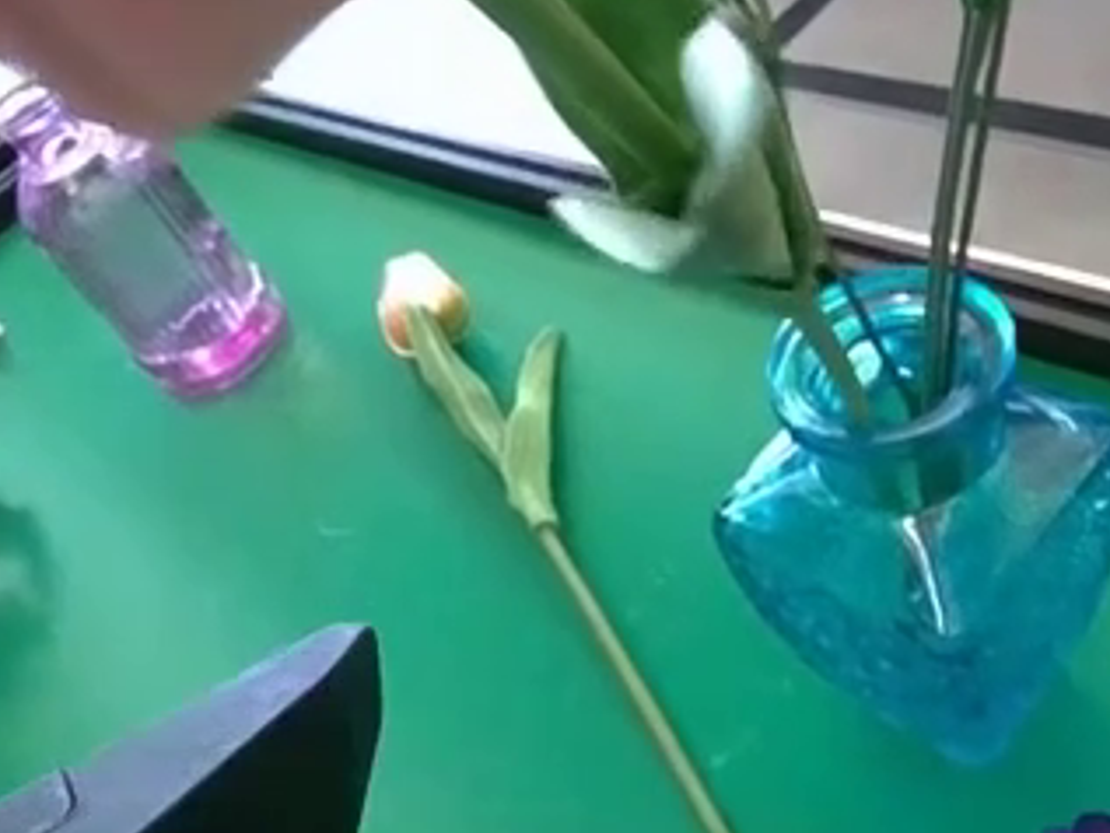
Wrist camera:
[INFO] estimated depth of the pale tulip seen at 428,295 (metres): 0.43
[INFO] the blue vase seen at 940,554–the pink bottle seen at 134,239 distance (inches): 14
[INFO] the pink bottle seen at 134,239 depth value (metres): 0.43
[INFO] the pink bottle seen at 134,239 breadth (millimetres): 60
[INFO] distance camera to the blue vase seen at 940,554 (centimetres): 21
